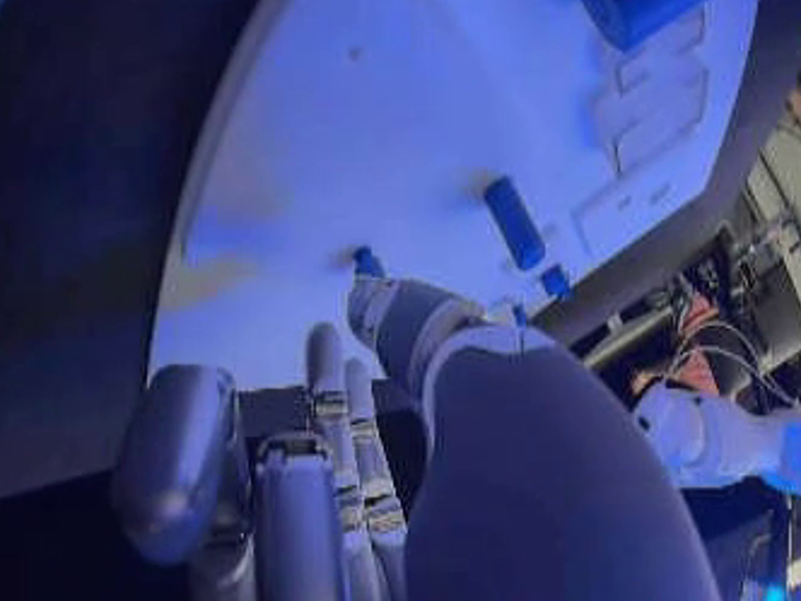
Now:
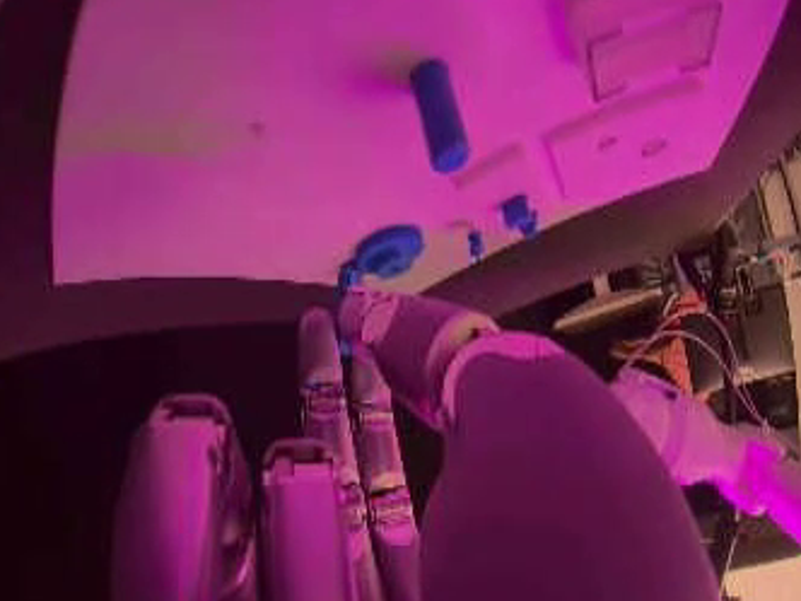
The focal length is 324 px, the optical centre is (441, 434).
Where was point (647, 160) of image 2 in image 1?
[654, 204]
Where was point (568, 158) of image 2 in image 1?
[593, 224]
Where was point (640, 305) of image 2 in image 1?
[654, 328]
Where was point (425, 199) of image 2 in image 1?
[482, 284]
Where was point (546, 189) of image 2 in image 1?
[575, 253]
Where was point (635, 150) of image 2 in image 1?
[645, 201]
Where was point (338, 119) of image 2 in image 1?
[426, 233]
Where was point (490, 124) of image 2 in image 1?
[535, 214]
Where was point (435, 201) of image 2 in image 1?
[489, 285]
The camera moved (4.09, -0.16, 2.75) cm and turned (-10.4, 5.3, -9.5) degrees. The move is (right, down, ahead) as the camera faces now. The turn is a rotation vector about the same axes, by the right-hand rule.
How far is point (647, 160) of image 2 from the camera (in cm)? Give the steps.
Match in image 1: (654, 204)
Lens distortion: too large to triangulate
Depth by eye ≈ 20.6 cm
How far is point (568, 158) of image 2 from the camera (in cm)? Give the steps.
Match in image 1: (593, 224)
Lens distortion: too large to triangulate
Depth by eye ≈ 19.5 cm
